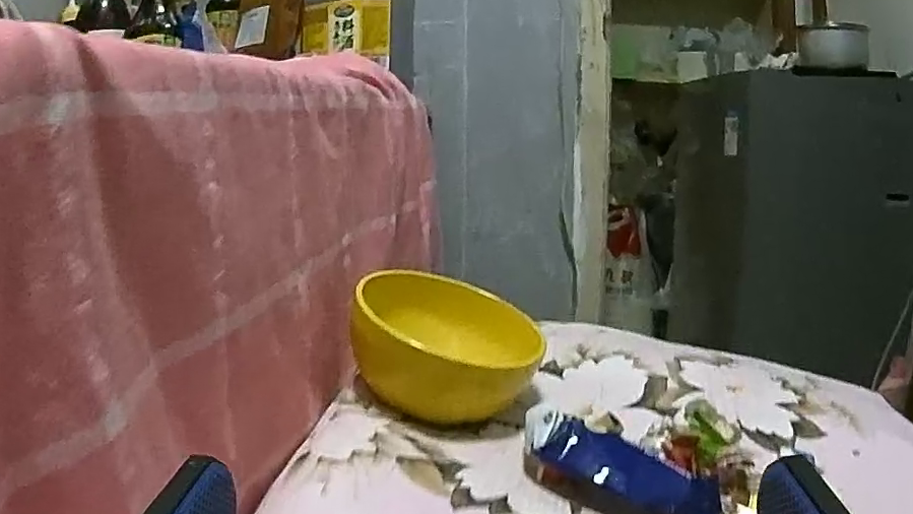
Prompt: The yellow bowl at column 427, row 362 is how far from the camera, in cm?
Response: ~37.2cm.

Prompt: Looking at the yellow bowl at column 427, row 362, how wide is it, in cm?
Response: ~12.3cm.

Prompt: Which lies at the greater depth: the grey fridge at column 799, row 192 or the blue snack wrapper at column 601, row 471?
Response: The grey fridge.

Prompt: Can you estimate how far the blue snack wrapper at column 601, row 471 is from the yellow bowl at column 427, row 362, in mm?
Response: ~122mm.

